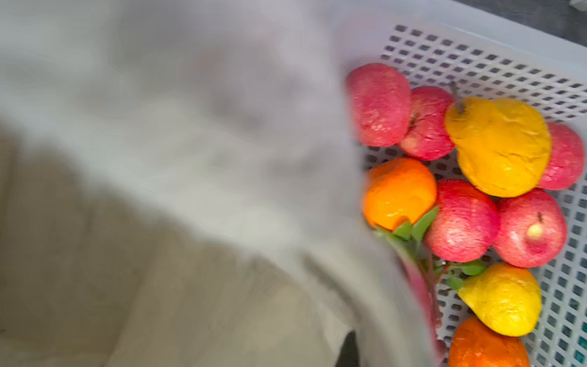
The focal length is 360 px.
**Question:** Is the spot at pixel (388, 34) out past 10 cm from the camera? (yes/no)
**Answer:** Yes.

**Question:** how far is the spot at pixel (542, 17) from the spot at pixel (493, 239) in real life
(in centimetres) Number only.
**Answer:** 19.8

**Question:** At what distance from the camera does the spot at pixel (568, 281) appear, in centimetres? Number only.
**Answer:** 24.9

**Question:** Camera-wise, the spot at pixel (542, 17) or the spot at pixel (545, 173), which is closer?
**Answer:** spot at pixel (545, 173)

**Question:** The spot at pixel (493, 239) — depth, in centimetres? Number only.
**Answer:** 25.5

